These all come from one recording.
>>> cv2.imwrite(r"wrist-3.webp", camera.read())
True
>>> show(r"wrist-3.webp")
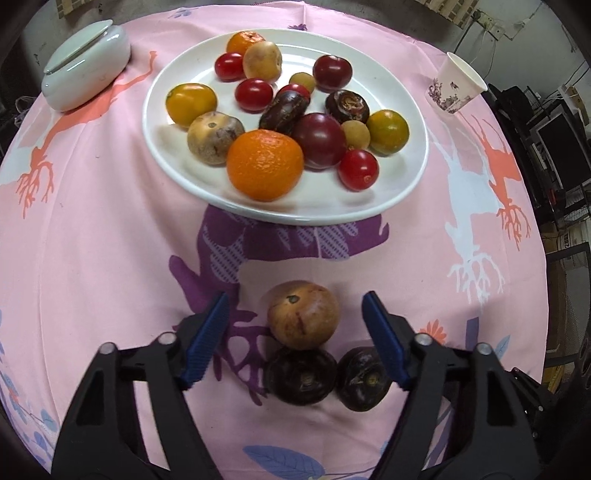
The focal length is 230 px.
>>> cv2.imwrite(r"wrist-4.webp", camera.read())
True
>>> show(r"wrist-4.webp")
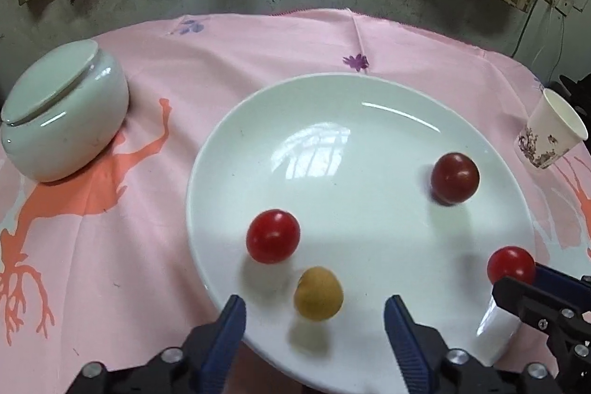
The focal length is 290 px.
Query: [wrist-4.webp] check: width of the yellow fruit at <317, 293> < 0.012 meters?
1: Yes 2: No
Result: 2
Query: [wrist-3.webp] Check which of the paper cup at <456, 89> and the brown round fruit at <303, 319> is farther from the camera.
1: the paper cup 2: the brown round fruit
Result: 1
